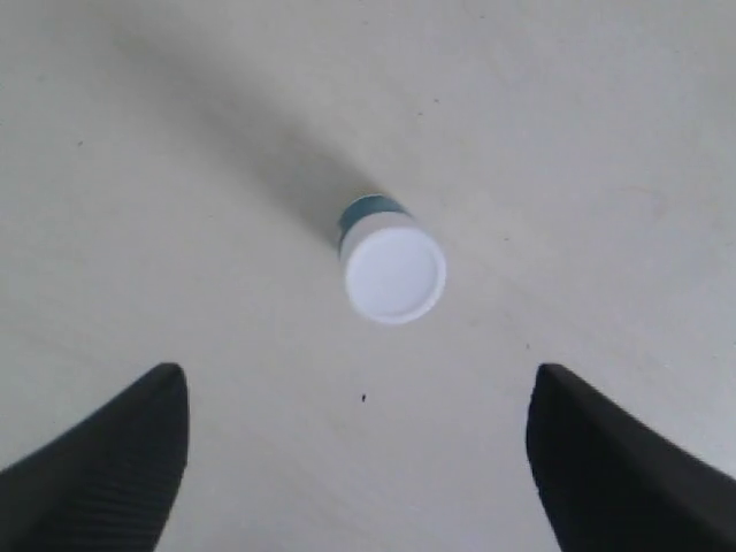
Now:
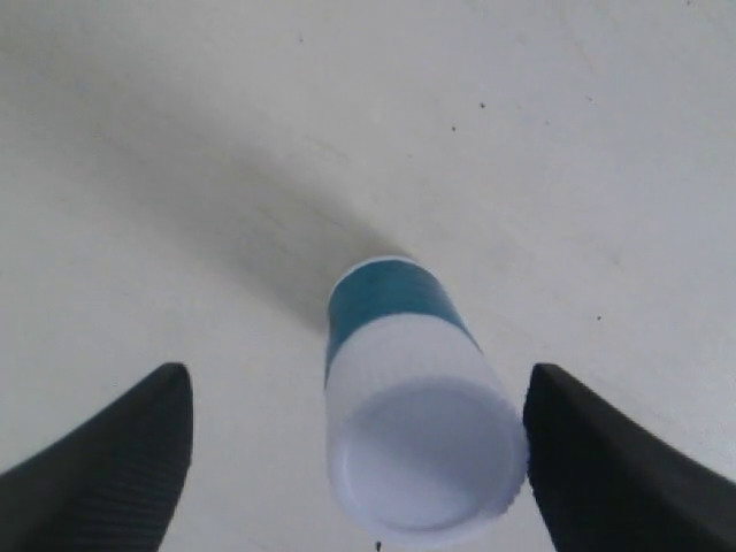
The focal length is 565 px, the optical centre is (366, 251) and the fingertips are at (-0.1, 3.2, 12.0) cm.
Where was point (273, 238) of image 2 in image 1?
[306, 182]
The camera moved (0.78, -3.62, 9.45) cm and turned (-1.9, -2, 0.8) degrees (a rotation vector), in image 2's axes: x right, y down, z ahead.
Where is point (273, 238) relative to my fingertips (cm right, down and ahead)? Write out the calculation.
Match in image 1: (306, 182)
Lens distortion: small
With the camera's turn undone = (306, 182) rotated by (1.9, 2, -0.8) degrees = (325, 164)
Parallax in y = 164 - 238 = -74 px
Pixels from centre = 164 - 251 = -87 px
Depth = (focal length * move down - pixels from centre * move ahead) / parallax = (565 * (-3.62) - (-87) * 9.45) / (-74) = (-2045.3 - (-822.15)) / (-74) = -1223.15 / (-74) = 16.5 cm
Right of the camera = (x - centre x) * depth / focal length = (273 - 366) * 16.5 / 565 = -2.7 cm
Down from the camera = (y - centre y) * depth / focal length = (238 - 251) * 16.5 / 565 = -0.4 cm
Offset = (right, down, depth) - fingertips = (-2.7, -0.4, 16.5) - (-0.1, 3.2, 12.0) = (-2.6, -3.6, 4.5) cm
Would the fingertips close on that exact spot? no
